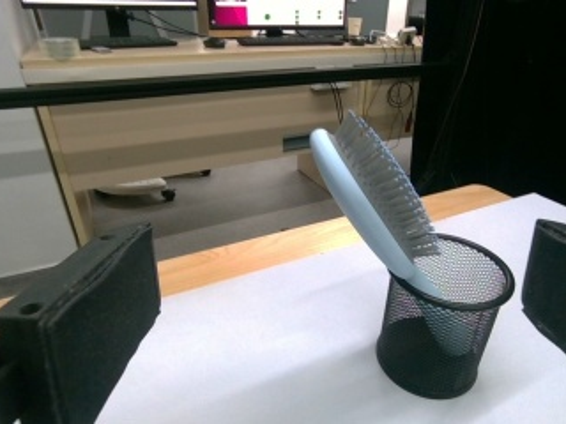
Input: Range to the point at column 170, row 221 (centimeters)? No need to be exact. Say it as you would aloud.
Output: one hundred seventy-six centimetres
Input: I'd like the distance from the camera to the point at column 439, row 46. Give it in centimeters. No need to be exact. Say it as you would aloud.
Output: one hundred thirty-one centimetres
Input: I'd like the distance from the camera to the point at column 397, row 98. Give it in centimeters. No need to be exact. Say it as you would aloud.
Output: one hundred sixty-nine centimetres
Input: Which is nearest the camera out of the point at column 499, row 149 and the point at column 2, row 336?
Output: the point at column 2, row 336
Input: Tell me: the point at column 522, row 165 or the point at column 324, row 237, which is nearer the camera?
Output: the point at column 324, row 237
